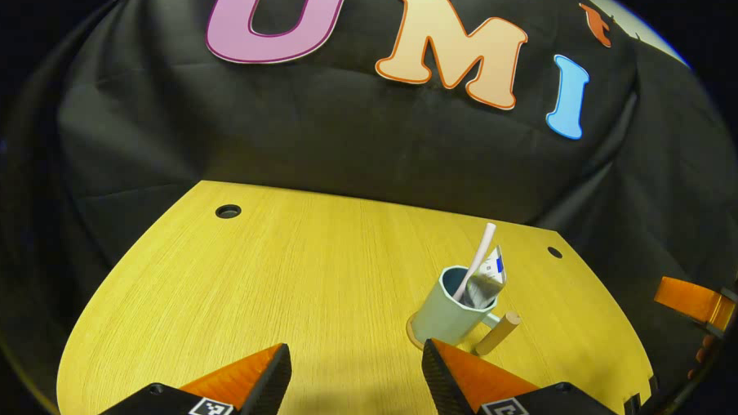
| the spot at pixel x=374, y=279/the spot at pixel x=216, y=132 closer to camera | The spot at pixel x=374, y=279. |
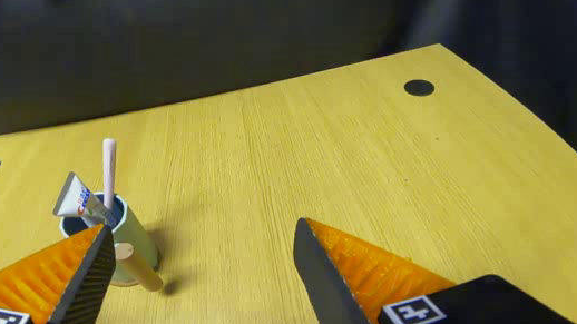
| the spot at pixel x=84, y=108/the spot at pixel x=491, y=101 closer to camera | The spot at pixel x=491, y=101. |
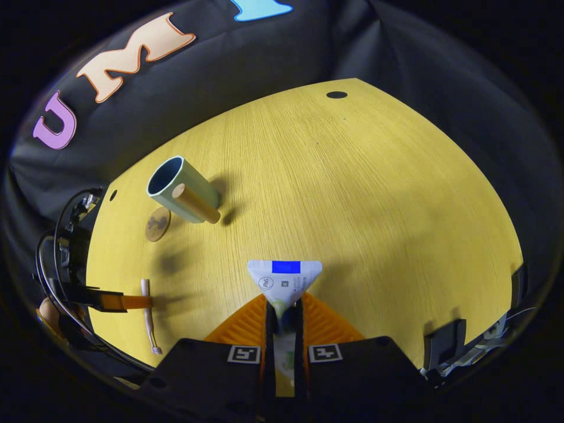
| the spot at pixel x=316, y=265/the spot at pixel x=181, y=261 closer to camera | The spot at pixel x=316, y=265. |
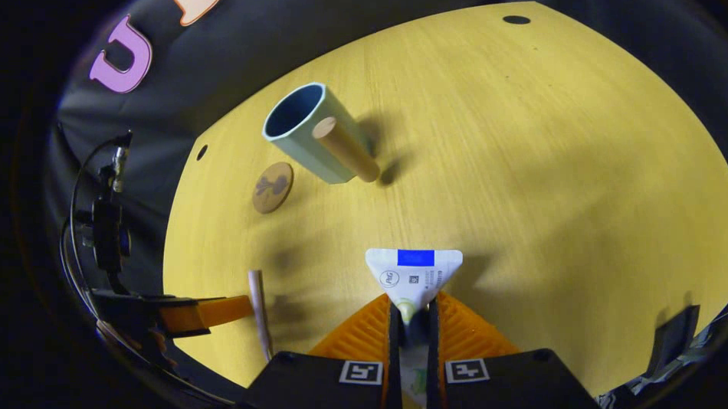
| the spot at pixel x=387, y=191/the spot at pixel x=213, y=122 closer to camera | The spot at pixel x=387, y=191. |
